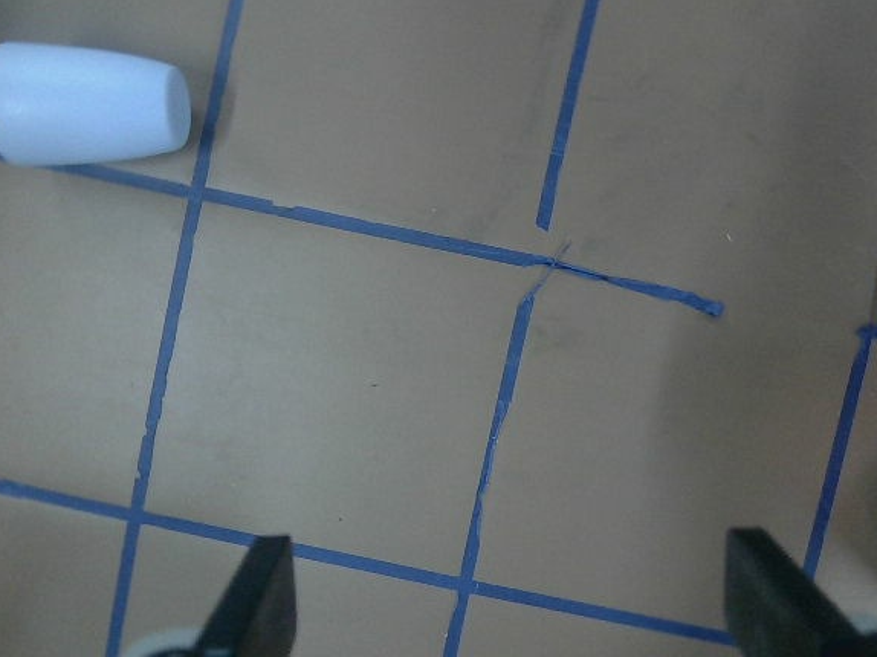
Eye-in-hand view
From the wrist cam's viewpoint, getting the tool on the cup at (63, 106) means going up.
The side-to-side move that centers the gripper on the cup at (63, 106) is 255 mm left.
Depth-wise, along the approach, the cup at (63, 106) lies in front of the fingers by 290 mm.
